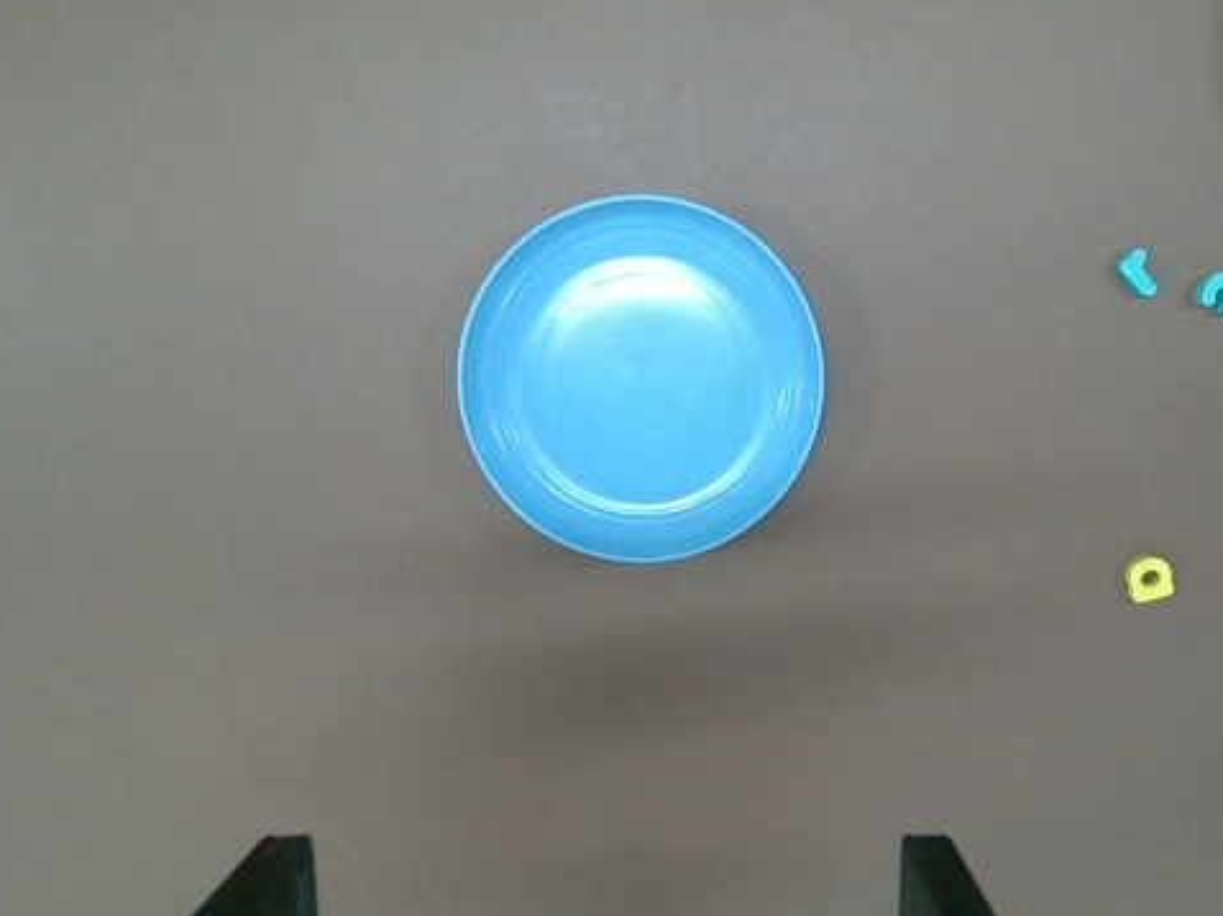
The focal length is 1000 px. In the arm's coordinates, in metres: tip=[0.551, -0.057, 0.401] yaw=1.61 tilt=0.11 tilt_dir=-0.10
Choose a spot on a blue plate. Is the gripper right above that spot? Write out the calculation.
Blue plate: pixel (640, 344)
Where the gripper would land: (665, 451)
Gap right in the picture ≈ -0.013 m
Gap up in the picture ≈ 0.061 m
Picture right, in the arm's axes = (cos(yaw), sin(yaw)) = (cos(1.61), sin(1.61)) = (-0.039, 0.999)
Picture up, in the arm's axes = (-sin(yaw), cos(yaw)) = (-0.999, -0.039)
Move = gap right * picture right + gap up * picture up = -0.013 * (-0.039, 0.999) + 0.061 * (-0.999, -0.039) = (-0.060, -0.015) m
New position = tip + move = (0.551, -0.057) + (-0.060, -0.015) = (0.491, -0.072) m
Length of the move = sqrt((-0.060)^2 + (-0.015)^2) = 0.062 m
Lined up (within 0.02 m)? 0.062 >= 0.02, so no
